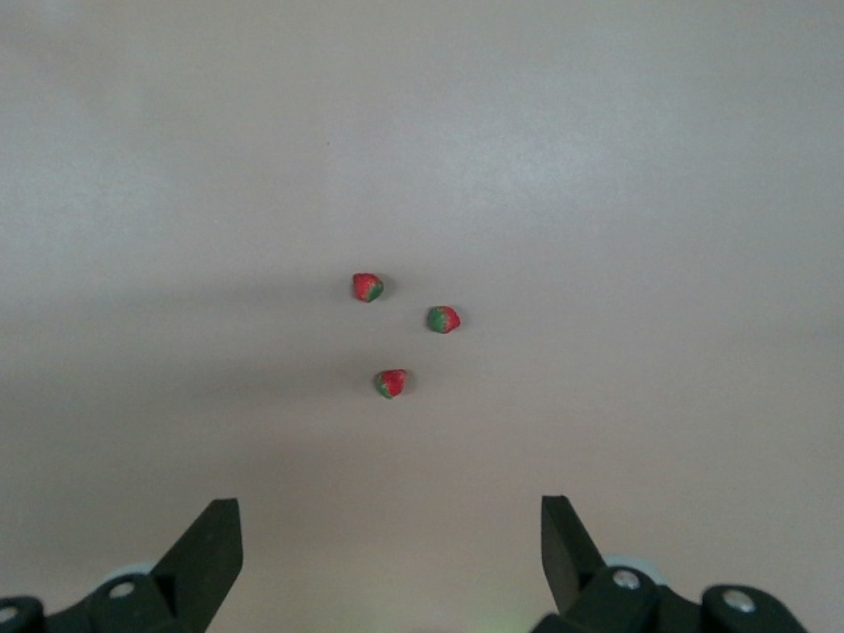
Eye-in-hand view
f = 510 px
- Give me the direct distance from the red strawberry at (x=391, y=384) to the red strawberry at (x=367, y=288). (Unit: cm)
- About 11.8 centimetres.
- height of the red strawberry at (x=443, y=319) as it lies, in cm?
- About 2.1 centimetres.
